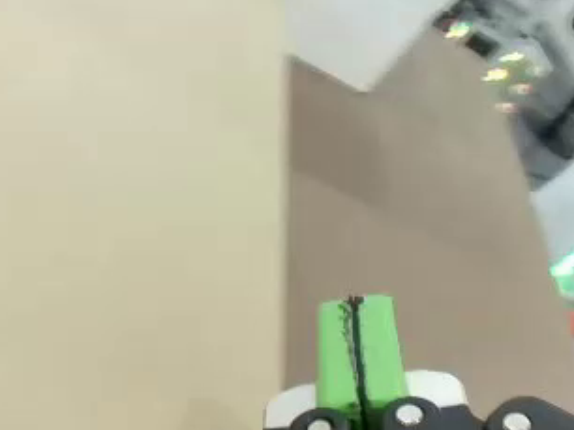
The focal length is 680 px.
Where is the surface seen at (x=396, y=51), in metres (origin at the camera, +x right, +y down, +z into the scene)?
(0.102, -0.149, 0.609)

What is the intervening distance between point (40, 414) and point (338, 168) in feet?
1.322

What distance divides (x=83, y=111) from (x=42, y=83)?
0.019m

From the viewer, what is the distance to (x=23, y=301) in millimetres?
179

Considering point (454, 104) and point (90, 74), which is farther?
point (454, 104)

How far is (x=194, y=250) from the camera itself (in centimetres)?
23.1

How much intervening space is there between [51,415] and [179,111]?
0.145 m

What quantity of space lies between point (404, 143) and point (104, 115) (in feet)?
1.388

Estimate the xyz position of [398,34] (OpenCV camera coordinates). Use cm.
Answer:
(10.2, -16.1, 59.4)

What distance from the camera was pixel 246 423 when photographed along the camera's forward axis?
0.659 feet

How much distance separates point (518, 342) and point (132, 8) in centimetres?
39.6

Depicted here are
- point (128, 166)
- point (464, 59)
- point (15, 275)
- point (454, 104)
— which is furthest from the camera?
point (464, 59)

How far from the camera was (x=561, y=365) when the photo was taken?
1.771 feet

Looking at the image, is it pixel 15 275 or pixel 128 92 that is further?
pixel 128 92

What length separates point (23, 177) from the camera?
204 millimetres

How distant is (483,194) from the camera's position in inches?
25.64

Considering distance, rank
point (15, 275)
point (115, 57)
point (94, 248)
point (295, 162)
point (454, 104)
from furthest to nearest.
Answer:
point (454, 104)
point (295, 162)
point (115, 57)
point (94, 248)
point (15, 275)

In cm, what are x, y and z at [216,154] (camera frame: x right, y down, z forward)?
(-2.8, -2.4, 27.1)

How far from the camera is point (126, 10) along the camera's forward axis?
0.296 meters

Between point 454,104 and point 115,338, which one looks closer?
point 115,338

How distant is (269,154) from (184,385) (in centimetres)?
12.6

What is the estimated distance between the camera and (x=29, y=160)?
0.210 meters

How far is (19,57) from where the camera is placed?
23.5cm
